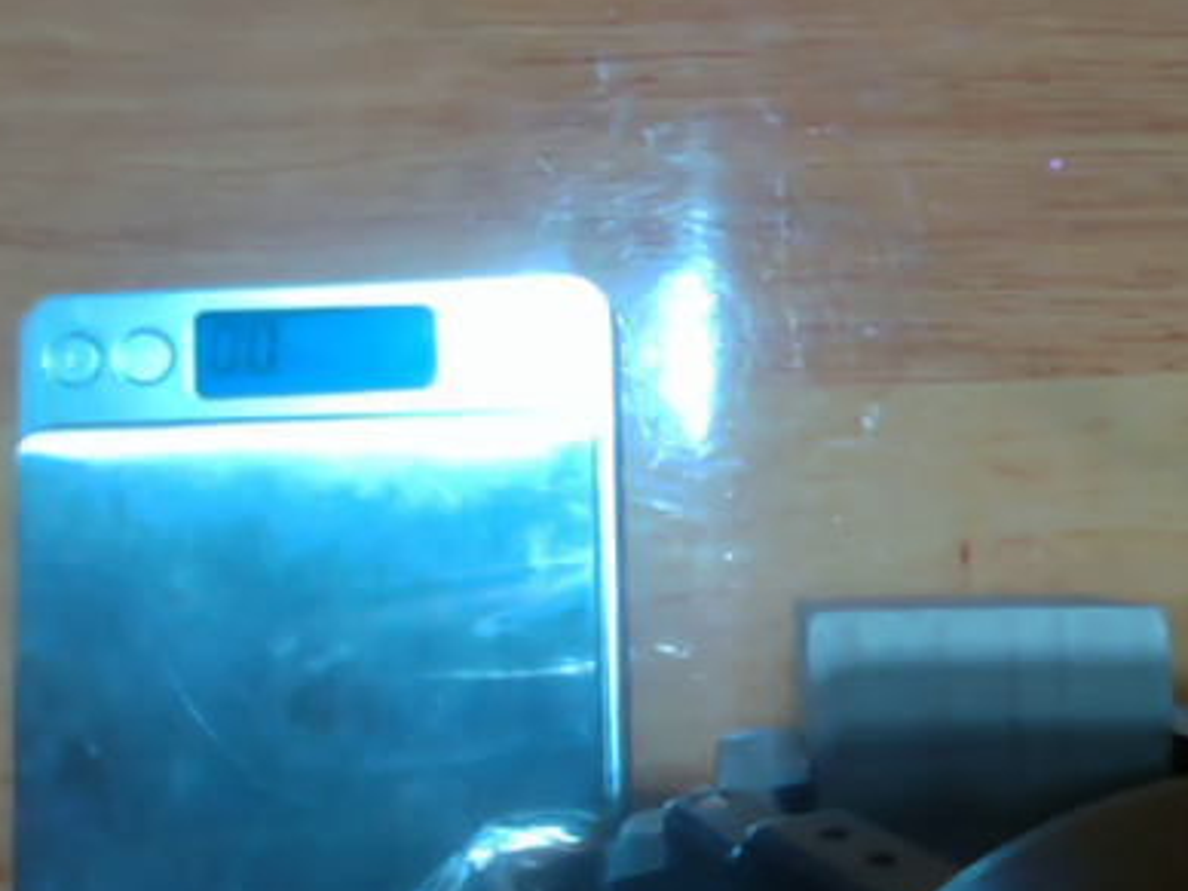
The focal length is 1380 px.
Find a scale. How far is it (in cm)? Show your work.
Pixel: (316, 457)
Edge pixels: (19, 627), (620, 627)
Apparent size = 620 - 19 = 601 px
True size ≈ 10.4 cm
Depth = focal length × true size / apparent size = 1380 × 10.4 / 601 = 23.9 cm
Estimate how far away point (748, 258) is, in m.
0.261
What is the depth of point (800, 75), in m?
0.263
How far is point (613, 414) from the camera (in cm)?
24.7
